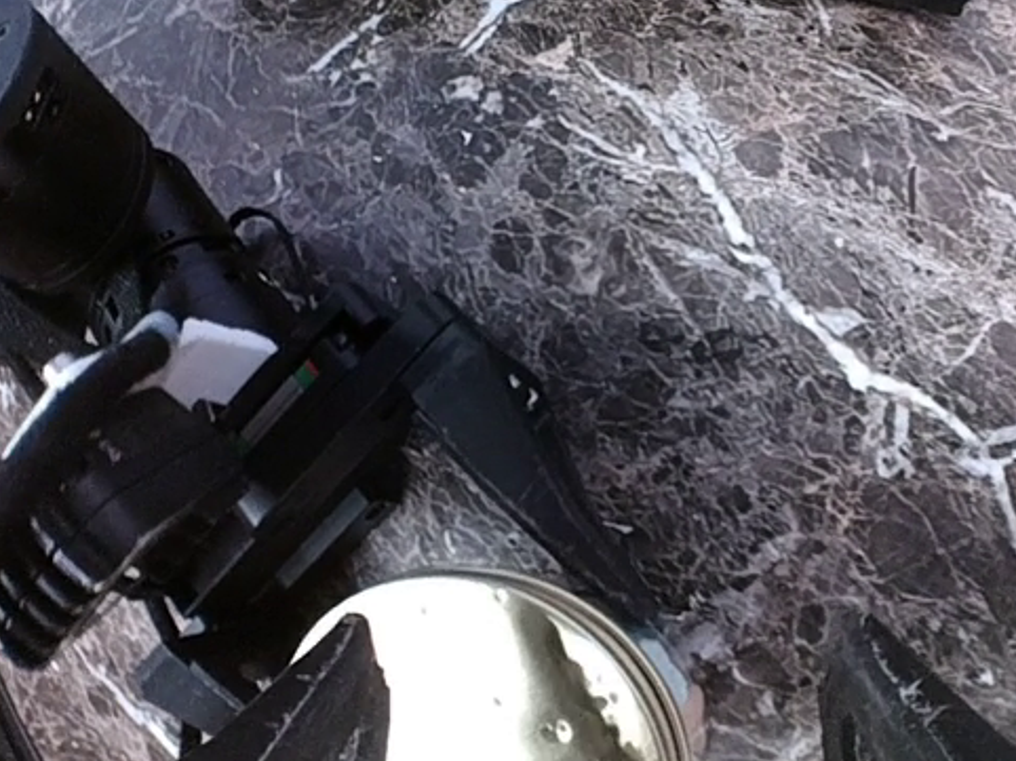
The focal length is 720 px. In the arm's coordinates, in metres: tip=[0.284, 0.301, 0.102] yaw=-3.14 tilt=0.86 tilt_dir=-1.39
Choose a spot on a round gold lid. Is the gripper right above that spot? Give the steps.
Round gold lid: at (521, 692)
Spot straight below the gripper: (634, 639)
Offset right in the picture ≈ -0.020 m
Offset up in the picture ≈ -0.011 m
Picture right, in the arm's axes = (cos(yaw), sin(yaw)) = (cos(-3.14), sin(-3.14)) = (-1.000, -0.002)
Picture up, in the arm's axes = (-sin(yaw), cos(yaw)) = (0.002, -1.000)
Move = offset right * picture right + offset up * picture up = -0.020 * (-1.000, -0.002) + (-0.011) * (0.002, -1.000) = (0.020, 0.011) m
Goal = tip + move = (0.284, 0.301) + (0.020, 0.011) = (0.304, 0.312) m
Length of the move = sqrt(0.020^2 + 0.011^2) = 0.023 m
Lined up (within 0.02 m)? 0.023 >= 0.02, so no
